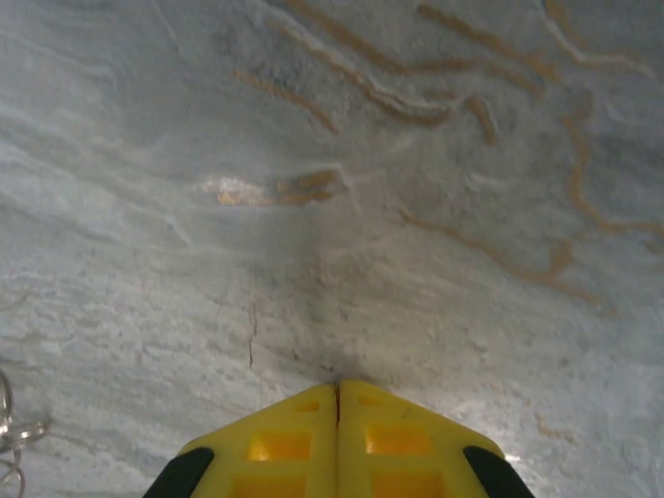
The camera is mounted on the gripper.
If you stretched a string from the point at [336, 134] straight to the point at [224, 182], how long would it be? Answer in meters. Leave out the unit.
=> 0.022
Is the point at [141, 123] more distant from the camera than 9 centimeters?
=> no
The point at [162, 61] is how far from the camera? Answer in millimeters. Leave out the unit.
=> 63
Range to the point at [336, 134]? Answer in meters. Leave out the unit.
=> 0.066
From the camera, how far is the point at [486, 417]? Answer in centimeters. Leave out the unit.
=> 10.0
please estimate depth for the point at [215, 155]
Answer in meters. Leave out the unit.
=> 0.070
